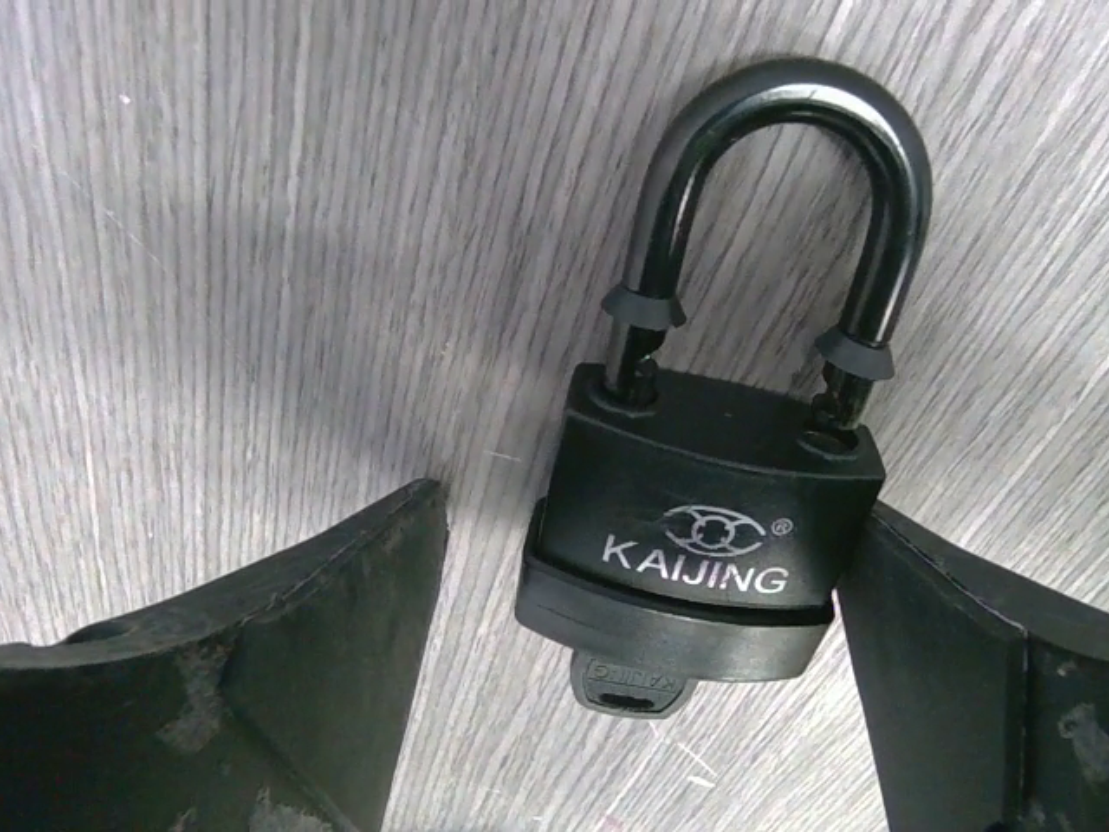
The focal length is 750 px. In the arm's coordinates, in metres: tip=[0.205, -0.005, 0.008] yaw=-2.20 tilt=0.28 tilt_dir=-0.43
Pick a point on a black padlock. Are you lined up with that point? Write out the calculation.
Black padlock: at (716, 475)
Spot straight below the gripper: (637, 502)
Offset right in the picture: about 0.014 m
Offset up in the picture: about 0.026 m
Picture right, in the arm's axes = (cos(yaw), sin(yaw)) = (cos(-2.20), sin(-2.20)) = (-0.589, -0.808)
Picture up, in the arm's axes = (-sin(yaw), cos(yaw)) = (0.808, -0.589)
Move = offset right * picture right + offset up * picture up = 0.014 * (-0.589, -0.808) + 0.026 * (0.808, -0.589) = (0.013, -0.027) m
Target = tip + move = (0.205, -0.005) + (0.013, -0.027) = (0.218, -0.032) m
Length of the move = sqrt(0.013^2 + (-0.027)^2) = 0.030 m
Lined up (within 0.02 m)? 0.030 >= 0.02, so no
